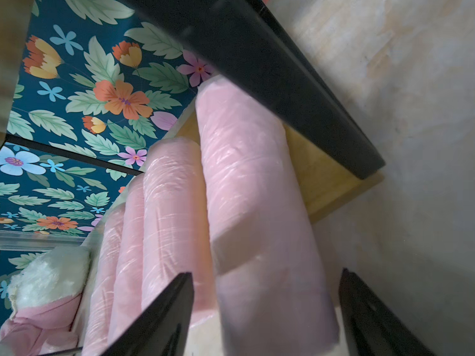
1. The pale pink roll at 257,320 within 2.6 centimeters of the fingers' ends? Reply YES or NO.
YES.
